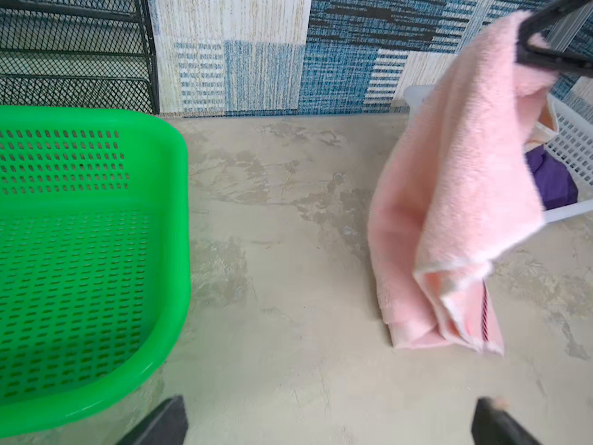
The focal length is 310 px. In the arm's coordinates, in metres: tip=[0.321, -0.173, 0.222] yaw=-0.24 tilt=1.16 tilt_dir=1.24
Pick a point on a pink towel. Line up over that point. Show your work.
Pink towel: pixel (456, 204)
Going straight down, the gripper lands at: (274, 443)
Offset right in the picture ≈ 0.102 m
Offset up in the picture ≈ 0.117 m
Picture right, in the arm's axes = (cos(yaw), sin(yaw)) = (cos(-0.24), sin(-0.24)) = (0.971, -0.238)
Picture up, in the arm's axes = (-sin(yaw), cos(yaw)) = (0.238, 0.971)
Move = offset right × picture right + offset up × picture up = 0.102 × (0.971, -0.238) + 0.117 × (0.238, 0.971) = (0.127, 0.089) m
Target = tip + move = (0.321, -0.173) + (0.127, 0.089) = (0.448, -0.084) m
Distance to move = √(0.127² + 0.089²) = 0.155 m
Lined up already (within 0.02 m)? 0.155 ≥ 0.02, so no
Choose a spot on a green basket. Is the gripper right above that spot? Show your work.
Green basket: pixel (45, 204)
Going straight down, the gripper lands at: (274, 443)
Offset right in the picture ≈ -0.262 m
Offset up in the picture ≈ 0.193 m
Picture right, in the arm's axes = (cos(yaw), sin(yaw)) = (cos(-0.24), sin(-0.24)) = (0.971, -0.238)
Picture up, in the arm's axes = (-sin(yaw), cos(yaw)) = (0.238, 0.971)
Move = offset right × picture right + offset up × picture up = -0.262 × (0.971, -0.238) + 0.193 × (0.238, 0.971) = (-0.208, 0.250) m
Target = tip + move = (0.321, -0.173) + (-0.208, 0.250) = (0.113, 0.077) m
Distance to move = √((-0.208)² + 0.250²) = 0.325 m
Lined up (within 0.02 m)? 0.325 ≥ 0.02, so no
